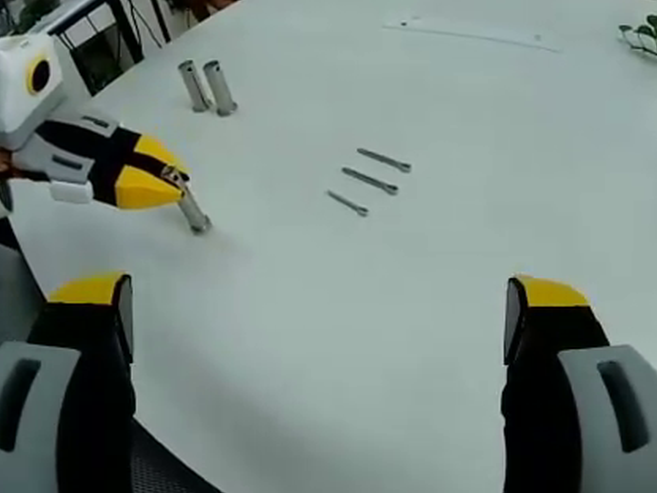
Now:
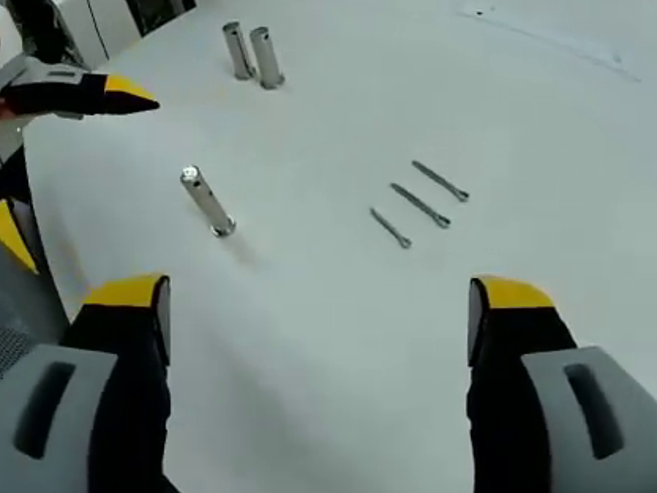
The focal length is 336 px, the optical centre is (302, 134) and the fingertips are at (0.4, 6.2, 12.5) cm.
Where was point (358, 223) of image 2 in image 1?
[318, 205]
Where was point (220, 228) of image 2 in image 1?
[197, 225]
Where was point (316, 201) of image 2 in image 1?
[279, 193]
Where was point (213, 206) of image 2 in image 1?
[190, 204]
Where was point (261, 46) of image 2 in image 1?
[214, 78]
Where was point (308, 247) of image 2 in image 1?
[278, 229]
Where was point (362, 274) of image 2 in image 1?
[329, 242]
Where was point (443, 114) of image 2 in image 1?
[380, 109]
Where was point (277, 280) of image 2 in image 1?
[252, 264]
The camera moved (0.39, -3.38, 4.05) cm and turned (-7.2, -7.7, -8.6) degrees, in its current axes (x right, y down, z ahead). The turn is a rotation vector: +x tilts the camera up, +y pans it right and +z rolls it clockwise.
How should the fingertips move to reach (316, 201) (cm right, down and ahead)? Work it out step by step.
Same point in image 1: (279, 193)
Lens distortion: small
With the camera's turn undone = (279, 193) rotated by (7.2, 7.7, 8.6) degrees = (319, 150)
Parallax in y = 150 - 201 = -51 px
Pixels from centre = 150 - 134 = 16 px
Depth = (focal length * move down - pixels from centre * move ahead) / parallax = (336 * (-3.38) - 16 * 4.05) / (-51) = (-1135.68 - 64.8) / (-51) = -1200.48 / (-51) = 23.5 cm
Right of the camera = (x - centre x) * depth / focal length = (316 - 302) * 23.5 / 336 = 1.0 cm
Down from the camera = (y - centre y) * depth / focal length = (201 - 134) * 23.5 / 336 = 4.7 cm
Offset = (right, down, depth) - fingertips = (1.0, 4.7, 23.5) - (0.4, 6.2, 12.5) = (0.6, -1.5, 11.0) cm
Would the fingertips close on that exact spot? no
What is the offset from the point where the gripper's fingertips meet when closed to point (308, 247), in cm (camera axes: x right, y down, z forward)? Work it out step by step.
Same point in image 1: (278, 229)
Lens distortion: small
With the camera's turn undone = (278, 229) rotated by (7.2, 7.7, 8.6) degrees = (313, 183)
Parallax in y = 183 - 247 = -64 px
Pixels from centre = 183 - 134 = 49 px
Depth = (focal length * move down - pixels from centre * move ahead) / parallax = (336 * (-3.38) - 49 * 4.05) / (-64) = (-1135.68 - 198.45) / (-64) = -1334.13 / (-64) = 20.8 cm
Right of the camera ~ 0.4 cm
Down from the camera ~ 7.3 cm
Offset = (right, down, depth) - fingertips = (0.4, 7.3, 20.8) - (0.4, 6.2, 12.5) = (0.0, 1.1, 8.3) cm
Would the fingertips close on that exact spot? no
